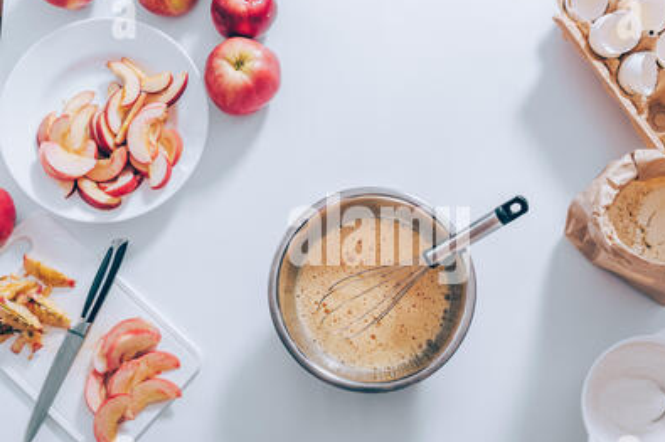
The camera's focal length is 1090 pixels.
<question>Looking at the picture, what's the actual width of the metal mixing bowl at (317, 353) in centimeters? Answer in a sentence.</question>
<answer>Width-wise, the metal mixing bowl at (317, 353) comes in at 18.7 cm.</answer>
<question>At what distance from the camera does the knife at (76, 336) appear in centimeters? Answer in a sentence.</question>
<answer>The estimated depth of the knife at (76, 336) from the camera is 105.7 cm.</answer>
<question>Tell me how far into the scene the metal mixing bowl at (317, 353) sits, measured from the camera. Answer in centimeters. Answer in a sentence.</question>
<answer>In this image, the depth of the metal mixing bowl at (317, 353) is roughly 101.7 cm.</answer>
